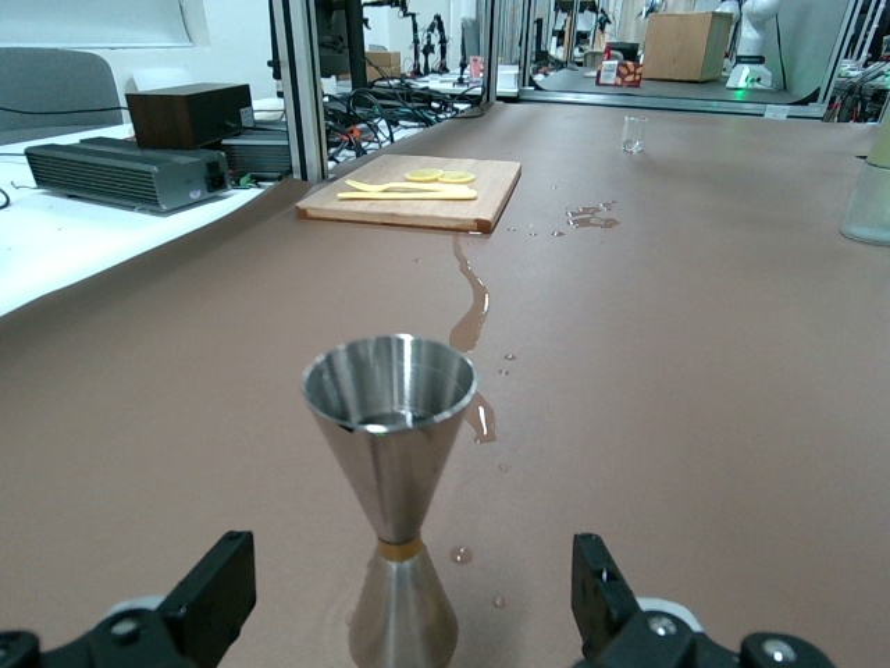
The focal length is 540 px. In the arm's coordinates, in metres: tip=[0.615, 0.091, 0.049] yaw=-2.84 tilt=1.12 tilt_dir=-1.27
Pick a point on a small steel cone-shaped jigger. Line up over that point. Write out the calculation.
Small steel cone-shaped jigger: at (387, 397)
Spot straight below the gripper: (416, 543)
Offset right in the picture ≈ -0.009 m
Offset up in the picture ≈ 0.023 m
Picture right, in the arm's axes = (cos(yaw), sin(yaw)) = (cos(-2.84), sin(-2.84)) = (-0.955, -0.297)
Picture up, in the arm's axes = (-sin(yaw), cos(yaw)) = (0.297, -0.955)
Move = offset right × picture right + offset up × picture up = -0.009 × (-0.955, -0.297) + 0.023 × (0.297, -0.955) = (0.015, -0.019) m
Target = tip + move = (0.615, 0.091) + (0.015, -0.019) = (0.630, 0.072) m
Distance to move = √(0.015² + (-0.019)²) = 0.024 m
Lined up to begin with (within 0.02 m)? 0.024 ≥ 0.02, so no
